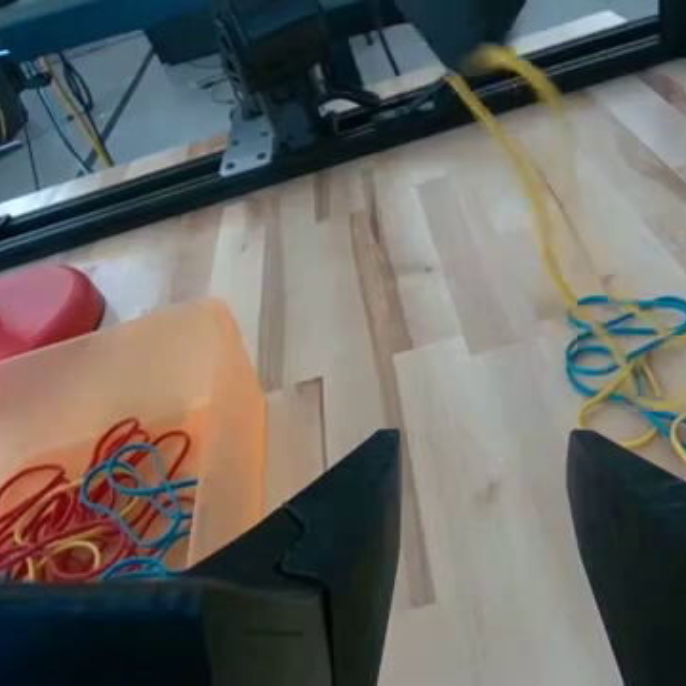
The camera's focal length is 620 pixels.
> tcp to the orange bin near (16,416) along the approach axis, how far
230 mm.
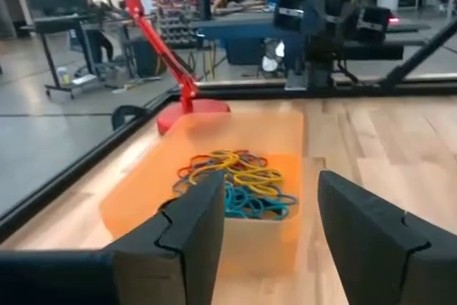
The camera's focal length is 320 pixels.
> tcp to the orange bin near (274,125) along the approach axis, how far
323 mm.
